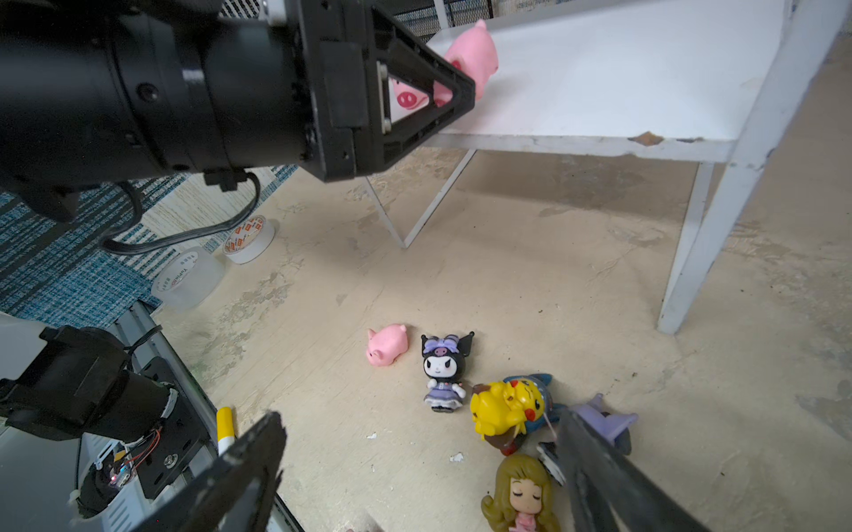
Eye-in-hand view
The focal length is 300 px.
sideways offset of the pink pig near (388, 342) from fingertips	left 2.9 cm
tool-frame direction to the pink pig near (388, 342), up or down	down
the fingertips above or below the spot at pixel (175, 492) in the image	above
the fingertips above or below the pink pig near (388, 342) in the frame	below
